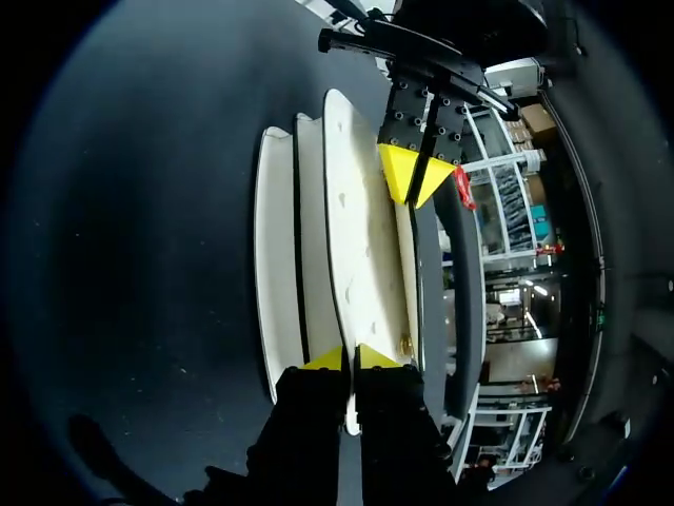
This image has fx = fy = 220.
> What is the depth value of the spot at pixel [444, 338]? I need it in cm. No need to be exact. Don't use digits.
Forty-six centimetres
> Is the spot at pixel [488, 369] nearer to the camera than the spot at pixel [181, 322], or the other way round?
The spot at pixel [181, 322]
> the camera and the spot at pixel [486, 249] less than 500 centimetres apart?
Yes
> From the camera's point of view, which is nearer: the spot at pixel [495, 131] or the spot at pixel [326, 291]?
The spot at pixel [326, 291]
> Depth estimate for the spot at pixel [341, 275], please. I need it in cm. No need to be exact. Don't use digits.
Ten centimetres
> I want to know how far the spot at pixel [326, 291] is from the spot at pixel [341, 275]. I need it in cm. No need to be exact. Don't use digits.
Two centimetres
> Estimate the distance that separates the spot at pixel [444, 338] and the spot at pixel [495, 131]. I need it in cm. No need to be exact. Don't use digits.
Three hundred forty-seven centimetres
